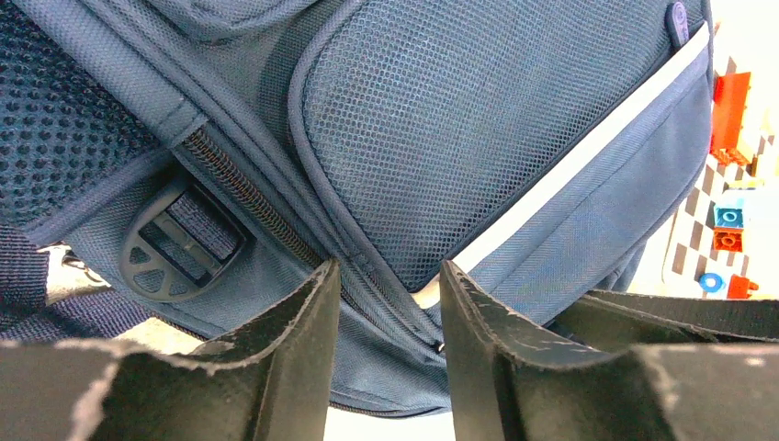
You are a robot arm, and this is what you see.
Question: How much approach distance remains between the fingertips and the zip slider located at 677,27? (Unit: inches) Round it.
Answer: around 5 in

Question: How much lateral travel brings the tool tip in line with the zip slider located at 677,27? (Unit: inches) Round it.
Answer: 6 in to the right

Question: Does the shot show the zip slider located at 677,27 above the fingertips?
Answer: yes

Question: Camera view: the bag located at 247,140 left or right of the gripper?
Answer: left

